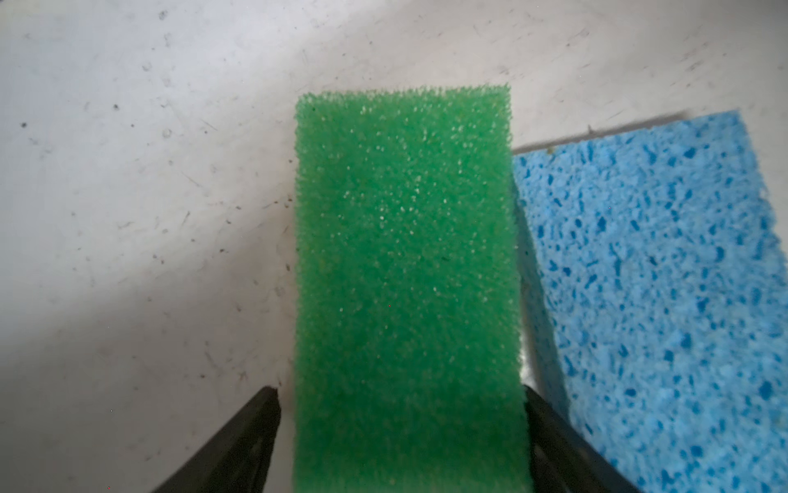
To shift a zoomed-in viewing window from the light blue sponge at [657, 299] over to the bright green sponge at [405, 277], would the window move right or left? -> Left.
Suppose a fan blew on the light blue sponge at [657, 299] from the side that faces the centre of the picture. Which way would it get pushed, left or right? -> Right.
